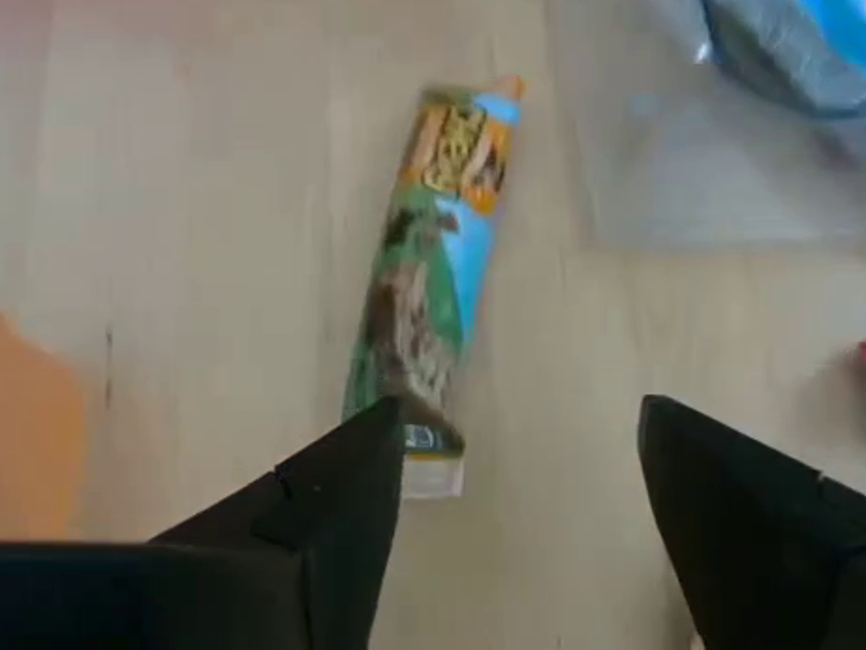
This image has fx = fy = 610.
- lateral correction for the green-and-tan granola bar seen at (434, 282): left
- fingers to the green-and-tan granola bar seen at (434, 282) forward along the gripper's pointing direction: 7 cm
